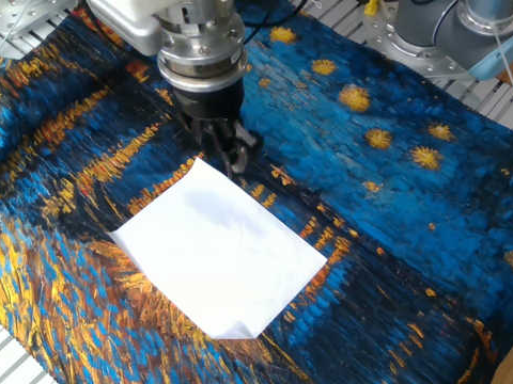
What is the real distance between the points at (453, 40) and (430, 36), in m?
0.059
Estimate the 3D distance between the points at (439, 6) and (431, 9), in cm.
1.6
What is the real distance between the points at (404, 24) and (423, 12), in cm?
6.1
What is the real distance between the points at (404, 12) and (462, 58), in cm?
15.1
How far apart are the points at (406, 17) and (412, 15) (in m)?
0.017
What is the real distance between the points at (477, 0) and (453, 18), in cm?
9.1
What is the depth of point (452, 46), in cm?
90.3
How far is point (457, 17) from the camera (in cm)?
85.8
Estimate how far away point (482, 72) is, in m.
0.881
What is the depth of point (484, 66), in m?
0.870
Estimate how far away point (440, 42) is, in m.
0.922
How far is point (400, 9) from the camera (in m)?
0.968
